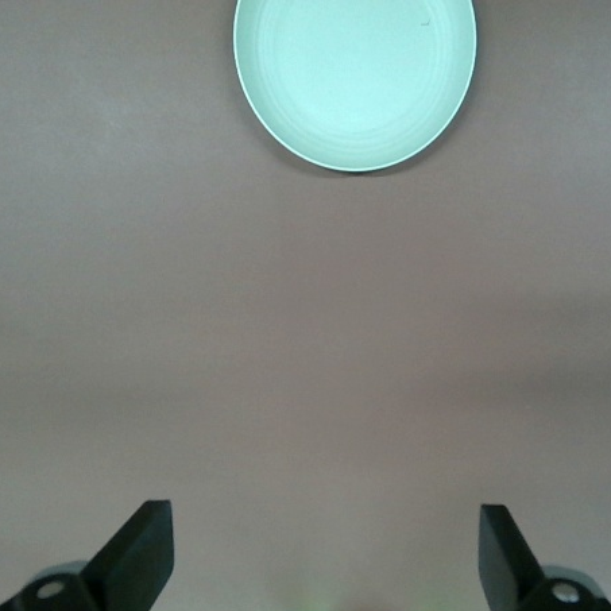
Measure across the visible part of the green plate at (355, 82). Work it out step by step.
True size ≈ 21.5 cm
Edge pixels: (242, 86), (468, 86)
Apparent size = 468 - 242 = 226 px
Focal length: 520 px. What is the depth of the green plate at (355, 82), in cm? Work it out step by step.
Depth = focal length * true size / apparent size = 520 * 21.5 / 226 = 49.5 cm
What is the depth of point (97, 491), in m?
0.63
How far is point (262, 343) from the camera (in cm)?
58.2
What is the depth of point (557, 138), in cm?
52.6
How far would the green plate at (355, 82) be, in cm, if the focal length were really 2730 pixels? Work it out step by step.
Depth = focal length * true size / apparent size = 2730 * 21.5 / 226 = 259.7 cm
